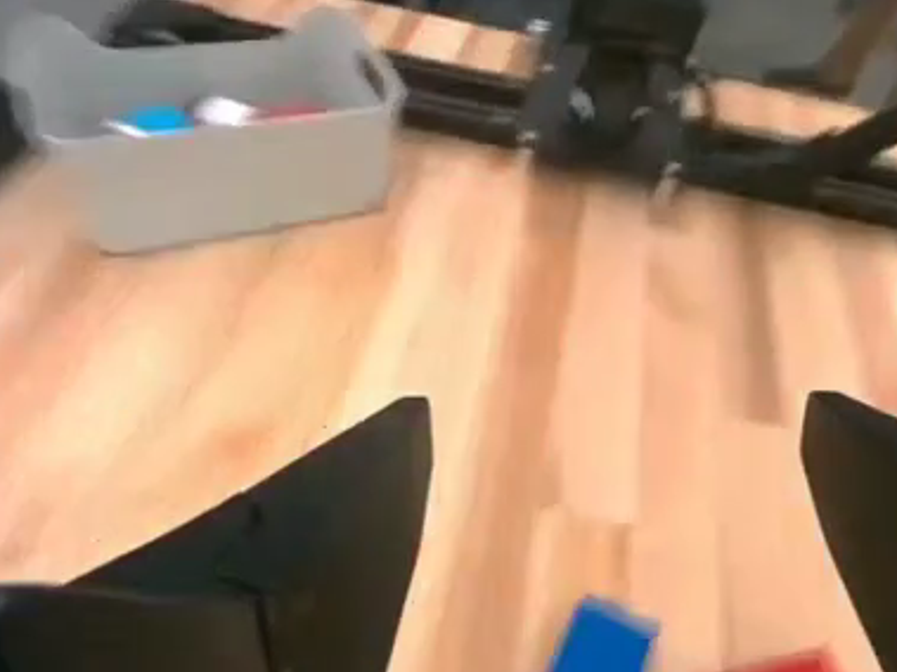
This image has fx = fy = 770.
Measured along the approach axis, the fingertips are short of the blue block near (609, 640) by 14.7 cm.
